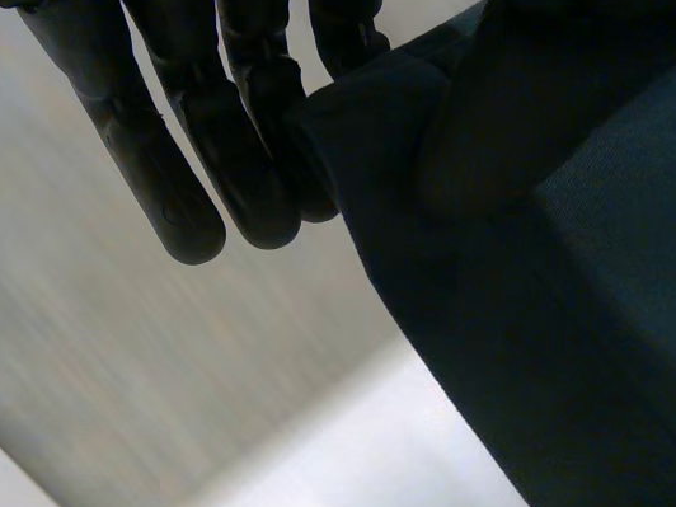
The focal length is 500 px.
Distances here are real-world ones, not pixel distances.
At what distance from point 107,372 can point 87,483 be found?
128 millimetres

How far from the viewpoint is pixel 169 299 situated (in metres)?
0.54

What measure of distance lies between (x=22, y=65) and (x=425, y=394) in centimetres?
51.7

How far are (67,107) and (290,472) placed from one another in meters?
0.44

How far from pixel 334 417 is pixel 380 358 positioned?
89mm

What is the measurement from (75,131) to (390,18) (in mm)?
359

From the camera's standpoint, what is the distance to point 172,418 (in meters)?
0.55

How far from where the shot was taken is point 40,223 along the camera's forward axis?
1.643 feet

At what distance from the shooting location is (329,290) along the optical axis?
57.6 centimetres

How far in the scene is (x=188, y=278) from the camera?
21.23 inches

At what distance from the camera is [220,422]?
0.56 m

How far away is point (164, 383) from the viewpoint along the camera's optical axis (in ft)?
1.79

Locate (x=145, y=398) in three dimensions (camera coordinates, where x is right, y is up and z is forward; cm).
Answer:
(-21.3, -16.0, 54.3)

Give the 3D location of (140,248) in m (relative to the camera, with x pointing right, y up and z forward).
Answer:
(-0.211, 0.005, 0.525)

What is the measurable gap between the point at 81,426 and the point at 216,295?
0.666 ft

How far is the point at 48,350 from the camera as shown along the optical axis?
0.52 metres

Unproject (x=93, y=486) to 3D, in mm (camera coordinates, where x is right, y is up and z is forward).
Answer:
(-271, -258, 540)

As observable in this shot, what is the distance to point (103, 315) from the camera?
0.52 m
